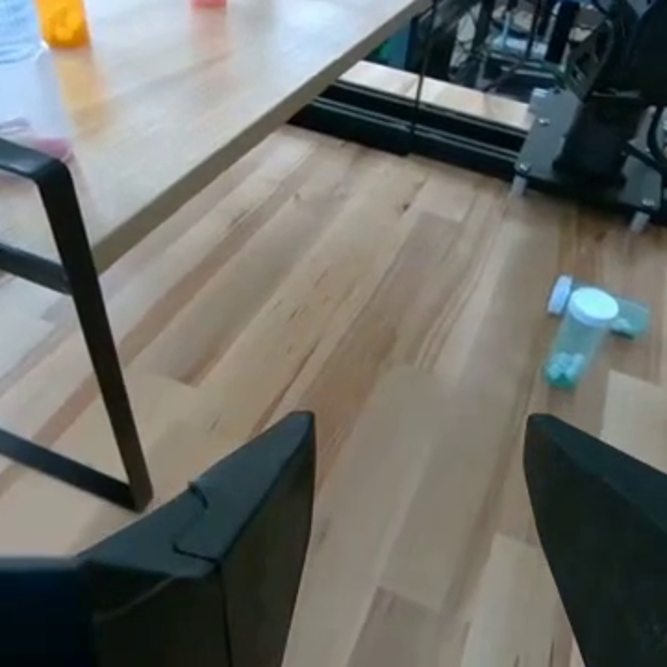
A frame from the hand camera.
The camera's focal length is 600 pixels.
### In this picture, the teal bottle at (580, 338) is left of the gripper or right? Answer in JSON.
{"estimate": "right"}

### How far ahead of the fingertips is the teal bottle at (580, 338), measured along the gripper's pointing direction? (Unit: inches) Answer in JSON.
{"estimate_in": 9.0}

